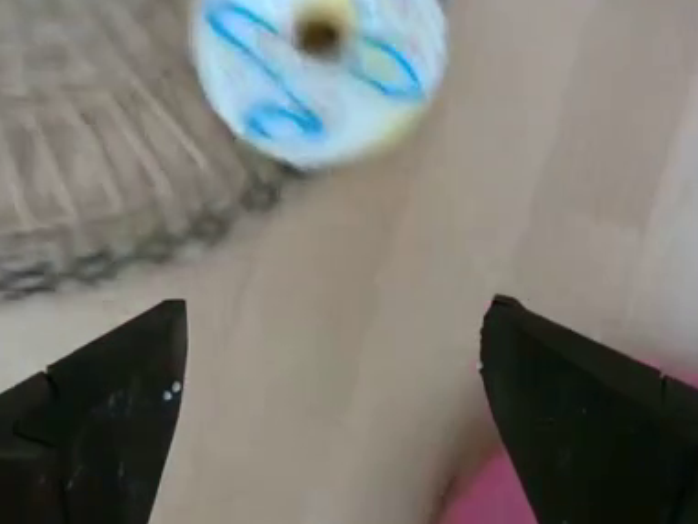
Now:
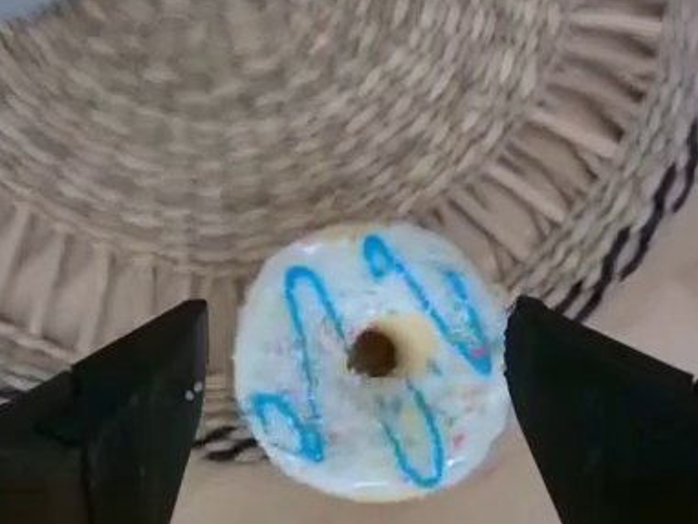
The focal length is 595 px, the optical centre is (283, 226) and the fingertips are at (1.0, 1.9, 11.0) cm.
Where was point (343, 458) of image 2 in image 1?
[339, 115]
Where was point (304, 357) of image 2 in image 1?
[262, 67]
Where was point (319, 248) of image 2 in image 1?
out of view
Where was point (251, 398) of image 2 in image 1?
[242, 119]
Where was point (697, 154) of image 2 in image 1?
out of view
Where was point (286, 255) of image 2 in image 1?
[202, 6]
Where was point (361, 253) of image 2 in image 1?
out of view
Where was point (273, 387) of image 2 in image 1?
[253, 101]
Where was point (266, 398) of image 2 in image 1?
[253, 112]
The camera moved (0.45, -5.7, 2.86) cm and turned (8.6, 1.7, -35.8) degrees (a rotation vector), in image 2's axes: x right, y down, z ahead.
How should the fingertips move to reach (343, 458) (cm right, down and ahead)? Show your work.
In image 1: (339, 115)
Lens distortion: small
With the camera's turn undone = (339, 115) rotated by (-8.6, -1.7, 35.8) degrees = (348, 248)
Disparity in y = 248 - 458 = -210 px
Pixels from centre = 248 - 226 = 22 px
Depth = (focal length * move down - pixels from centre * move ahead) / disparity = (595 * (-5.7) - 22 * 2.86) / (-210) = (-3391.5 - 62.92) / (-210) = -3454.42 / (-210) = 16.4 cm
Right of the camera = (x - centre x) * depth / focal length = (343 - 283) * 16.4 / 595 = 1.7 cm
Down from the camera = (y - centre y) * depth / focal length = (458 - 226) * 16.4 / 595 = 6.4 cm
From the fingertips = (right, down, depth) - fingertips = (1.7, 6.4, 16.4) - (1.0, 1.9, 11.0) = (0.7, 4.5, 5.4) cm
Is that point where the fingertips would close? no
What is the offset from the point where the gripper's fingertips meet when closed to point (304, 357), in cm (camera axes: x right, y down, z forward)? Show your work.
In image 1: (262, 67)
Lens distortion: small
With the camera's turn undone = (262, 67) rotated by (-8.6, -1.7, 35.8) degrees = (314, 166)
Disparity in y = 166 - 357 = -191 px
Pixels from centre = 166 - 226 = -60 px
Depth = (focal length * move down - pixels from centre * move ahead) / disparity = (595 * (-5.7) - (-60) * 2.86) / (-191) = (-3391.5 - (-171.6)) / (-191) = -3219.9 / (-191) = 16.9 cm
Right of the camera = (x - centre x) * depth / focal length = (304 - 283) * 16.9 / 595 = 0.6 cm
Down from the camera = (y - centre y) * depth / focal length = (357 - 226) * 16.9 / 595 = 3.7 cm
From the fingertips = (right, down, depth) - fingertips = (0.6, 3.7, 16.9) - (1.0, 1.9, 11.0) = (-0.4, 1.8, 5.9) cm
Is that point where the fingertips would close? no
